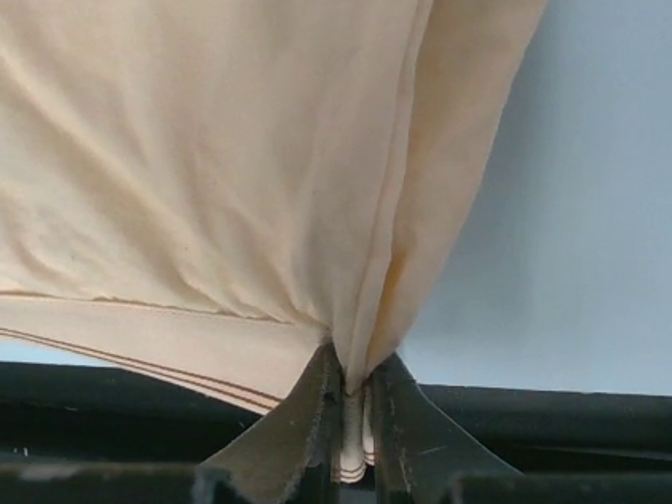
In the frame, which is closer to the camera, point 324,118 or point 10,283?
point 324,118

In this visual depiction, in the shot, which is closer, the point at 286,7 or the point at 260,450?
the point at 260,450

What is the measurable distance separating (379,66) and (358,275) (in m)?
0.04

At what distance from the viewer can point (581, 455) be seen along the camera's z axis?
17.1cm

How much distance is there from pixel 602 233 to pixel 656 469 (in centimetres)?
8.5

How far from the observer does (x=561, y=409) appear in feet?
0.55

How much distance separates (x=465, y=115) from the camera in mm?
116

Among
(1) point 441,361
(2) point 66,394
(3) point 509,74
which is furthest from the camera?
(2) point 66,394

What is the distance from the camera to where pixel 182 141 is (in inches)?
5.20

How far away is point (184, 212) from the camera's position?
0.14m

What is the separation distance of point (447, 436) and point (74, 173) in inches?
4.00

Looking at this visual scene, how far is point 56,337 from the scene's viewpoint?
0.602 feet

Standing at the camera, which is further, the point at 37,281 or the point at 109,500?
the point at 37,281

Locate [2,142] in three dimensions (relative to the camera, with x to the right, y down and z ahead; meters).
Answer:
(-0.074, -0.024, 0.143)

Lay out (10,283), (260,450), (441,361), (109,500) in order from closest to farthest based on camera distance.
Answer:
1. (109,500)
2. (260,450)
3. (441,361)
4. (10,283)

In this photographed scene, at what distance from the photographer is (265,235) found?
0.14 meters

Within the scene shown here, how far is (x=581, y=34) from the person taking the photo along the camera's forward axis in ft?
0.36

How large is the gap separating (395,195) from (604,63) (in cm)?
4.4

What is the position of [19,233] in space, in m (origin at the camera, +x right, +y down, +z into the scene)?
(-0.079, -0.004, 0.160)

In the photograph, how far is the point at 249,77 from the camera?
122 millimetres

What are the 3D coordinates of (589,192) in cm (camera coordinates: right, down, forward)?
(5.0, -1.2, 12.1)

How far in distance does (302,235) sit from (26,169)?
0.07 m

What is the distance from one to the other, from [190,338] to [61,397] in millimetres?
79
